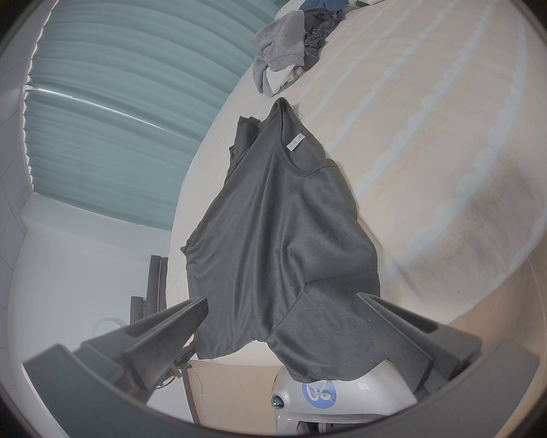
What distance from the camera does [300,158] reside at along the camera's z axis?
0.222 meters

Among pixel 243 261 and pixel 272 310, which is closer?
pixel 272 310

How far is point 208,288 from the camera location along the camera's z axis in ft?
1.154

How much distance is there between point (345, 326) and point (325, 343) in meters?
0.029

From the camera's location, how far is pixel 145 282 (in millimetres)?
1830

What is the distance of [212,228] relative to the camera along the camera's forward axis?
1.342ft

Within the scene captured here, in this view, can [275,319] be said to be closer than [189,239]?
Yes

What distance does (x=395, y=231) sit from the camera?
0.115 metres

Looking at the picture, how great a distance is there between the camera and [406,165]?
0.377ft

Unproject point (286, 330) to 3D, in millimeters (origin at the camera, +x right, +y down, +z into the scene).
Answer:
(15, 128, 161)

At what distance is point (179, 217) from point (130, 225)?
1.924 m

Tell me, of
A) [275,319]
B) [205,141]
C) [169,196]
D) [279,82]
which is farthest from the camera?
[169,196]

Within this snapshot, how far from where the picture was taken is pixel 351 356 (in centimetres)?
10.4

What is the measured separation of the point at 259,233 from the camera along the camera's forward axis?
23.5 centimetres

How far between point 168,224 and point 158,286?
0.977 metres

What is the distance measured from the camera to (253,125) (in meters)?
0.344

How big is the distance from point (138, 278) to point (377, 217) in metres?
2.736

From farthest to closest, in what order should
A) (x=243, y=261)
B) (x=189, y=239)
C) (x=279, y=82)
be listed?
(x=189, y=239) → (x=279, y=82) → (x=243, y=261)

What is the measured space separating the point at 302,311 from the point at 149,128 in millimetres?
1931

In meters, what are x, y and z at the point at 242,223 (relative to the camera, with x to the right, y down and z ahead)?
(-0.059, 0.009, 0.302)

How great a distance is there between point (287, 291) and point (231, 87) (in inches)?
66.51

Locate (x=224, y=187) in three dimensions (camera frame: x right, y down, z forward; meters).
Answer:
(-0.121, -0.077, 0.386)

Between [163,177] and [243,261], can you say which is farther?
[163,177]
